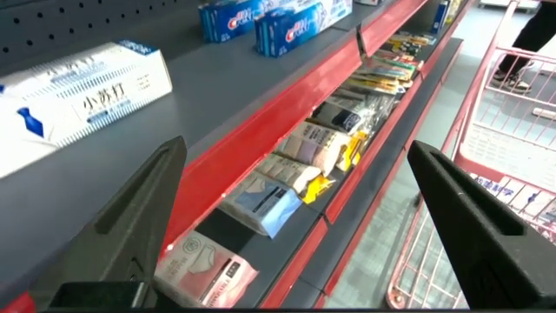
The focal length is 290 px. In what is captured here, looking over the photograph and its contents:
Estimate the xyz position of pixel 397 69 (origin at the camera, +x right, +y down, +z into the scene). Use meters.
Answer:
(0.493, -0.375, 1.168)

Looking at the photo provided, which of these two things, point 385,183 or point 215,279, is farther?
point 385,183

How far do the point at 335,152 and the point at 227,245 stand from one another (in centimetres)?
36.4

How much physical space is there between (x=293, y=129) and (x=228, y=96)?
2.85 inches

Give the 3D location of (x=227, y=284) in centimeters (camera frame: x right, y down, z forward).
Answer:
(-9.4, 23.5, 54.1)

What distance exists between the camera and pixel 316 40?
37.2 centimetres

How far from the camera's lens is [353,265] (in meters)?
1.14

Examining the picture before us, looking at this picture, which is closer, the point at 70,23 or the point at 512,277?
the point at 512,277

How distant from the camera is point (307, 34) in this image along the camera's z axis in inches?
14.35

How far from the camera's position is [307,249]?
65.6 centimetres

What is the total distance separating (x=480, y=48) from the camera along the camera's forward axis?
8.158 feet

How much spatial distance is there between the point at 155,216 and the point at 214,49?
310 millimetres

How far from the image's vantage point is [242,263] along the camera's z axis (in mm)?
556

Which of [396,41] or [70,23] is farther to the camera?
[396,41]

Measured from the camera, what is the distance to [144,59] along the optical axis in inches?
9.74

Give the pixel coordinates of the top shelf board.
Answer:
[217, 103]

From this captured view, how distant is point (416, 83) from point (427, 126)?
72.6 centimetres

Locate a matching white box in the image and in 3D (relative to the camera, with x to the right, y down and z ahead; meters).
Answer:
(78, 91), at (-0.152, -0.053, 0.219)

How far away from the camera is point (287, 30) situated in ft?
1.08
